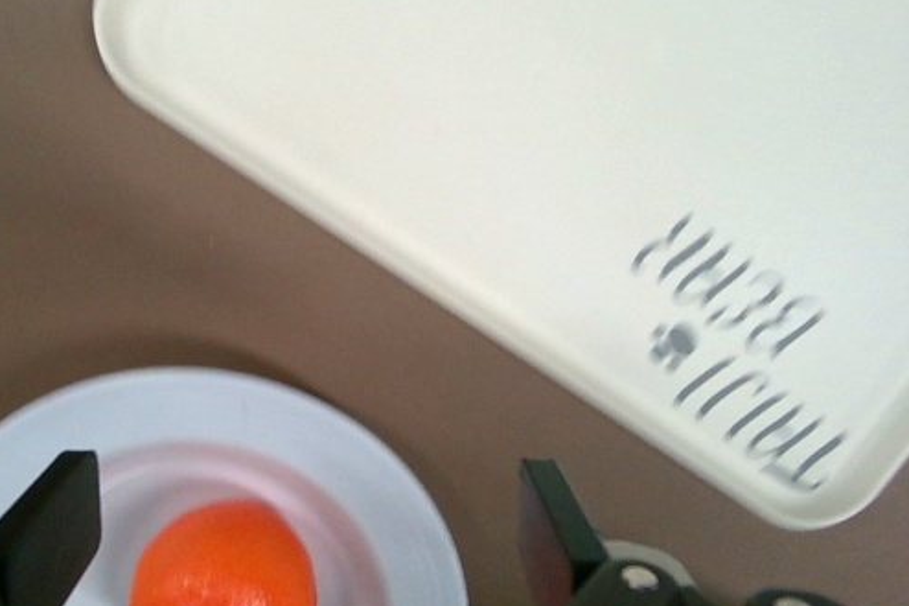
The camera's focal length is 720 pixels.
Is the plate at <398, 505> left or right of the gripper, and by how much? 2.7 cm to the right
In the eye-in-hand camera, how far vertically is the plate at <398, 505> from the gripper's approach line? 5.7 cm down
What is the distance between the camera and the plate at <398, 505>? approximately 28.0 cm
